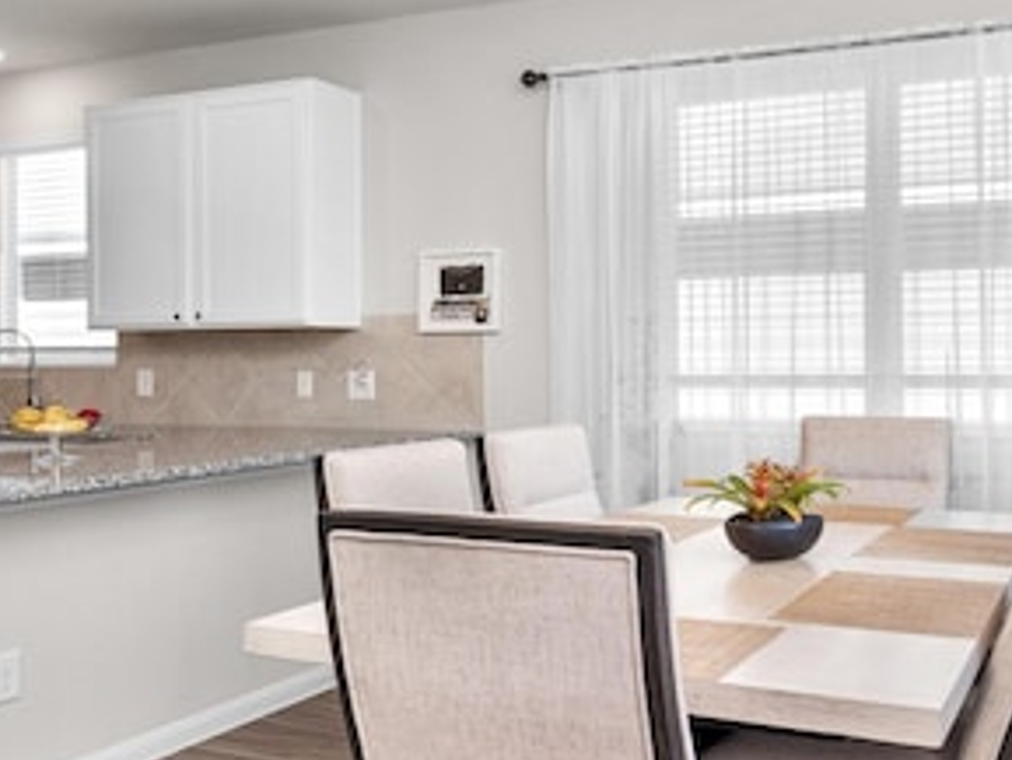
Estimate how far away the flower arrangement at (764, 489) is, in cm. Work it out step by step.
Opposite edges: (688, 487), (840, 487)
Physical size: about 29.1 cm
Size in pixels = 840 - 688 = 152 px
Focal length: about 1160 px
Distance = focal length * physical size / size in pixels = 1160 * 29.1 / 152 = 222.1 cm
